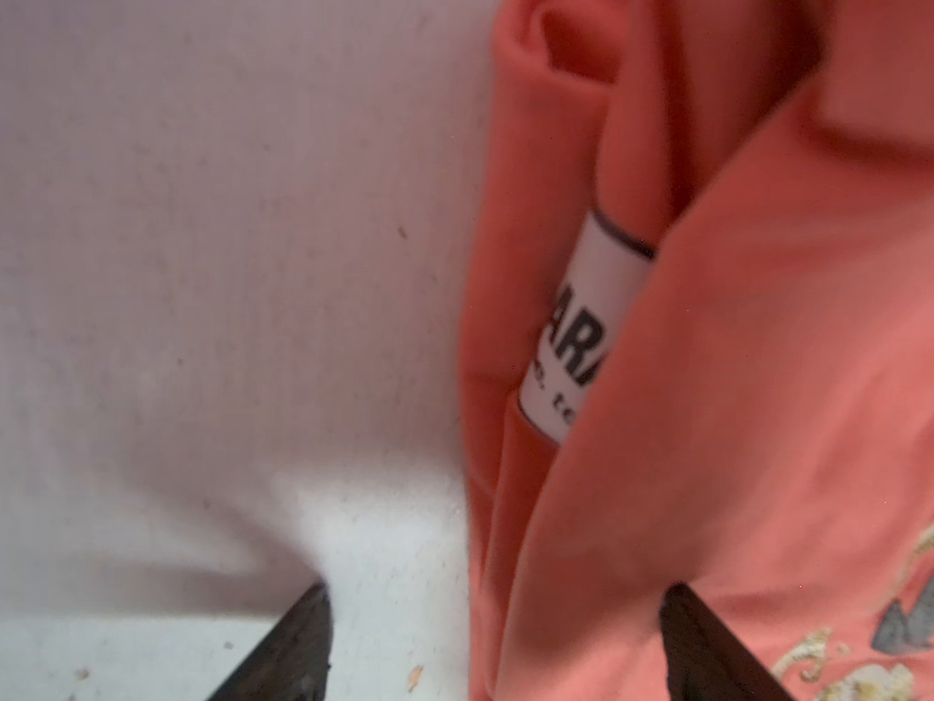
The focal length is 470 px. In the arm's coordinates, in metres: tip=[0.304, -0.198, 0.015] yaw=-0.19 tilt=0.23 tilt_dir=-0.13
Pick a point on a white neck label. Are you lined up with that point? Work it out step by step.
White neck label: pixel (583, 328)
Spot straight below the gripper: (491, 619)
Error right in the image ~ 0.010 m
Error up in the image ~ 0.062 m
Image right, in the arm's axes = (cos(yaw), sin(yaw)) = (cos(-0.19), sin(-0.19)) = (0.982, -0.189)
Image up, in the arm's axes = (-sin(yaw), cos(yaw)) = (0.189, 0.982)
Move = error right * image right + error up * image up = 0.010 * (0.982, -0.189) + 0.062 * (0.189, 0.982) = (0.022, 0.059) m
New position = tip + move = (0.304, -0.198) + (0.022, 0.059) = (0.326, -0.139) m
Distance to move = sqrt(0.022**2 + 0.059**2) = 0.063 m
Lined up (within 0.02 m)? 0.063 >= 0.02, so no
